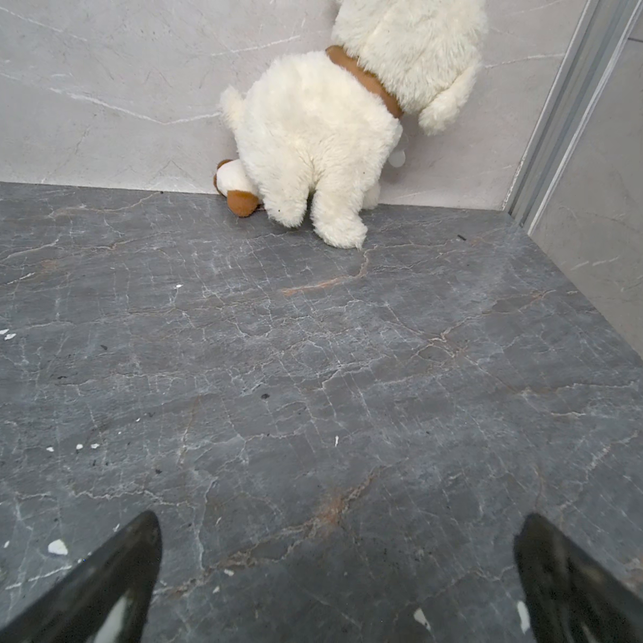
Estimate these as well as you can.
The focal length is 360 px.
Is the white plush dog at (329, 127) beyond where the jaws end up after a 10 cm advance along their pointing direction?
yep
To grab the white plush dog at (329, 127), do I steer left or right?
left
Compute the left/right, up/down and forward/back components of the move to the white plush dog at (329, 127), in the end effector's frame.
1.6 cm to the left, 8.9 cm up and 26.5 cm forward
